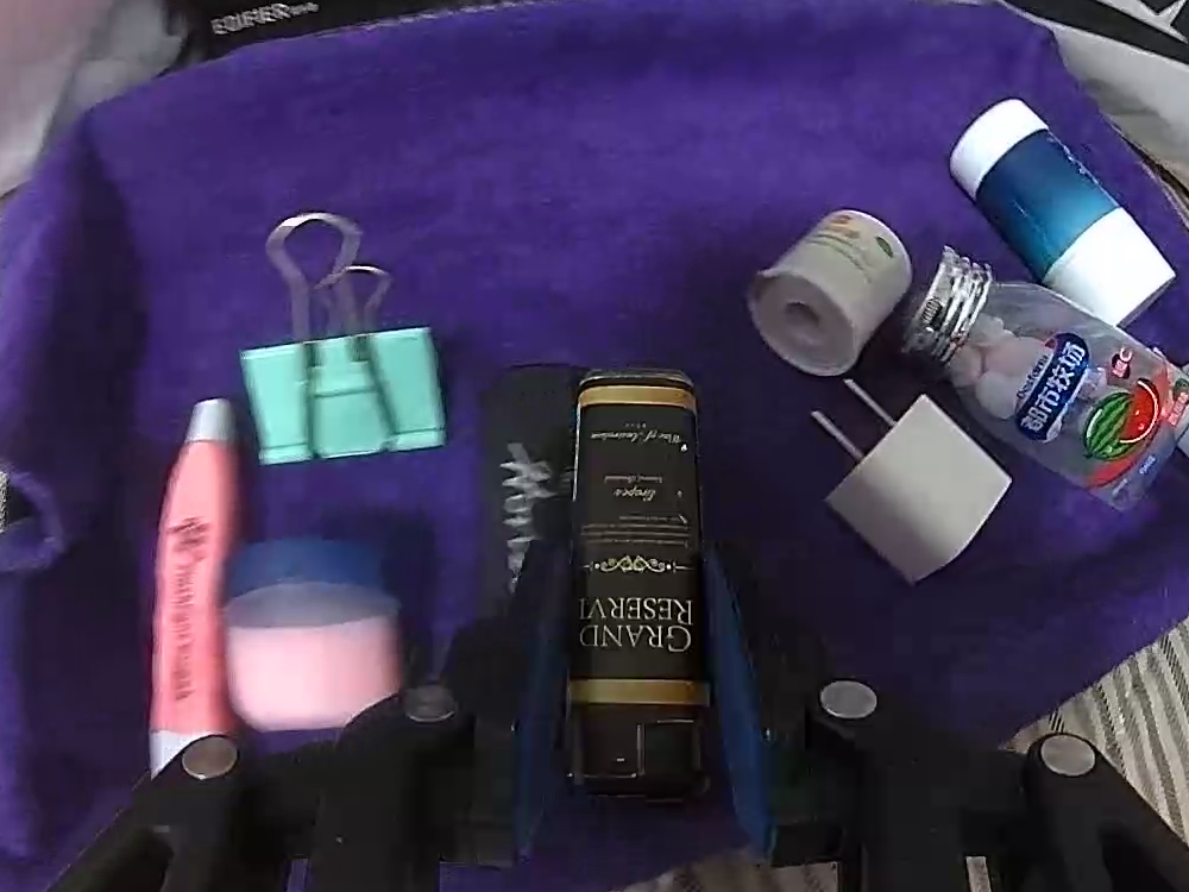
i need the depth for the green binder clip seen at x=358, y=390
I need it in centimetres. Roughly 14.8 centimetres.
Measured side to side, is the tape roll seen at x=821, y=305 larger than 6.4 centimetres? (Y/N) N
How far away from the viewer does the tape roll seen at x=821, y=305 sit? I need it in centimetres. 16.0 centimetres from the camera.
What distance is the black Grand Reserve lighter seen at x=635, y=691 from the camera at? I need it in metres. Somewhere near 0.107 metres.
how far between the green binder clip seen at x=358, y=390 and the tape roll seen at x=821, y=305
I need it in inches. That's roughly 4.1 inches.
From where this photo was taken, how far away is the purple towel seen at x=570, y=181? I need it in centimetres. About 20.1 centimetres.
